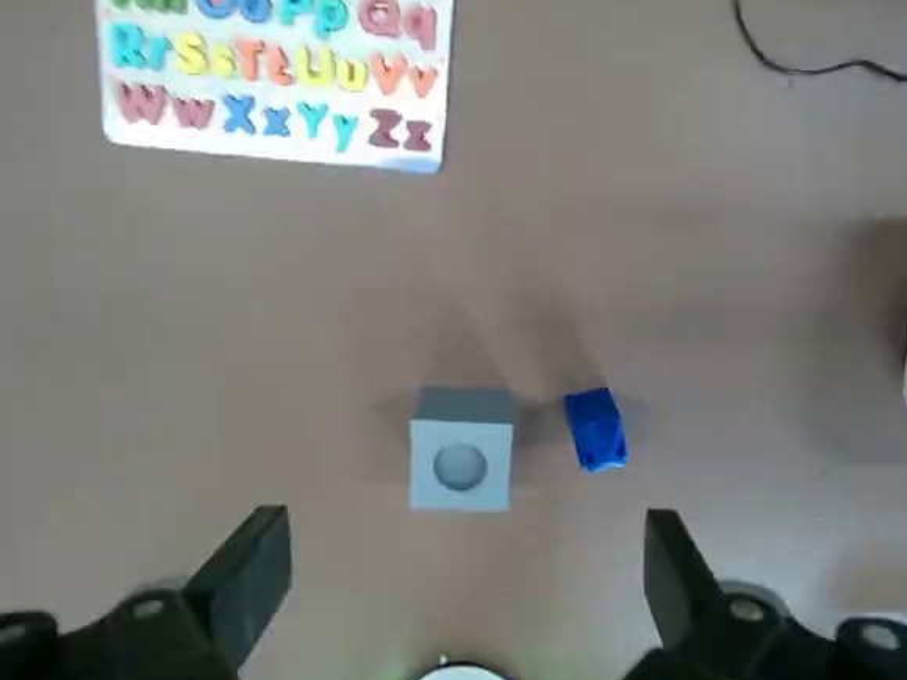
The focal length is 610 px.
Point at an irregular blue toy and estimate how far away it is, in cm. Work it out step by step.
Location: (591, 413)
Edges: (573, 436), (621, 423)
Size in pixels = √((621 − 573)² + (436 − 423)²) = 50 px
Actual size ≈ 4.6 cm
Distance from the camera = focal length × actual size ÷ size in pixels = 610 × 4.6 ÷ 50 = 56.1 cm
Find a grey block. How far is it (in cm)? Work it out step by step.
Location: (460, 425)
Edges: (462, 390), (462, 510)
Size in pixels = 510 − 390 = 120 px
Actual size ≈ 11.2 cm
Distance from the camera = focal length × actual size ÷ size in pixels = 610 × 11.2 ÷ 120 = 56.9 cm
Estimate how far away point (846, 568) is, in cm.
66.6
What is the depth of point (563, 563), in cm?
66.4
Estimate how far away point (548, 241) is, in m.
0.57
